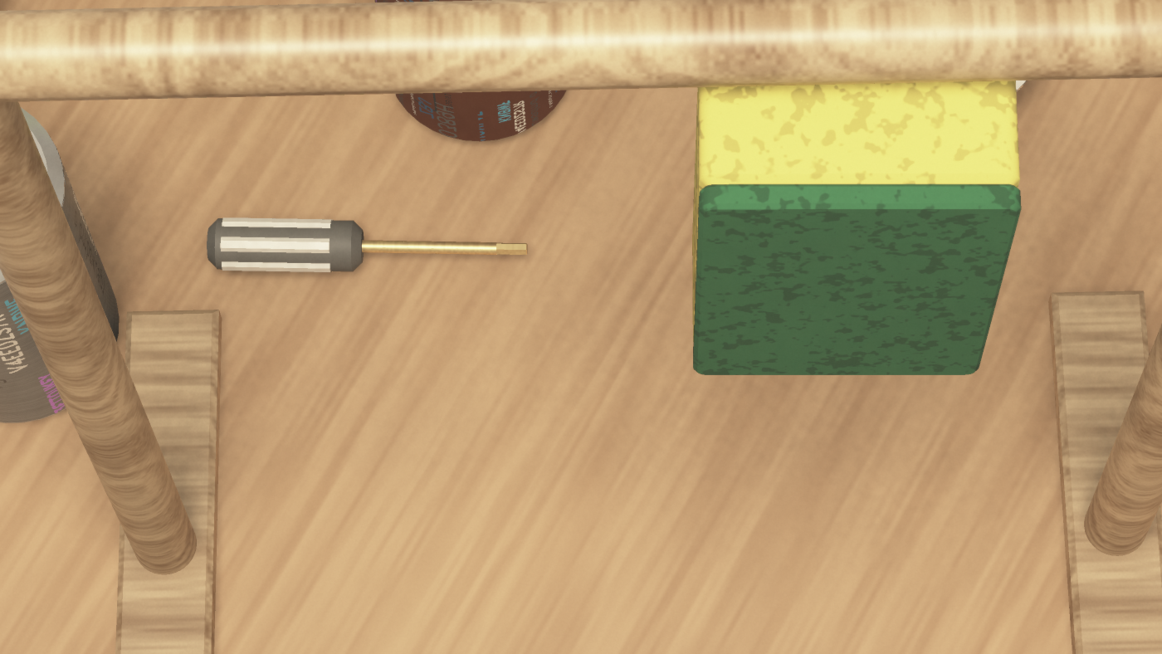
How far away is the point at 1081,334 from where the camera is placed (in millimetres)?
1109

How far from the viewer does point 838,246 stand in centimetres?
77.0

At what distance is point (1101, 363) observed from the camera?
1.106 meters

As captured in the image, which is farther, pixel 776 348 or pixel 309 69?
pixel 776 348

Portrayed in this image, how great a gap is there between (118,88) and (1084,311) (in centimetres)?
45.3

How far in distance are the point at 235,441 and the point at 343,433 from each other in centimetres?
3.5

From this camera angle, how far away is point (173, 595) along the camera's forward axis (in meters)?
1.083

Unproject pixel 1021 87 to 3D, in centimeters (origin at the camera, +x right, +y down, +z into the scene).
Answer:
(14.7, -8.0, 115.3)

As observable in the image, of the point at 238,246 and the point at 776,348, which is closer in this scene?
the point at 776,348

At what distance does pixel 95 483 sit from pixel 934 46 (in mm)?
450

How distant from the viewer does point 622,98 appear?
1.154 m

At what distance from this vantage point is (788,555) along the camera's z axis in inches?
43.19

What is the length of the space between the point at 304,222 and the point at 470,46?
38.8cm

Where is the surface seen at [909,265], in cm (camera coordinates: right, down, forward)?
(7.4, -1.4, 78.0)

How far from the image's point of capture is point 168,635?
42.47 inches

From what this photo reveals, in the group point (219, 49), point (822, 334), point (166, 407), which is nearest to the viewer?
point (219, 49)

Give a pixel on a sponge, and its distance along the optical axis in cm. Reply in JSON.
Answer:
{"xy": [851, 226], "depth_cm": 75.9}

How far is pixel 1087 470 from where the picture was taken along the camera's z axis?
1093 mm
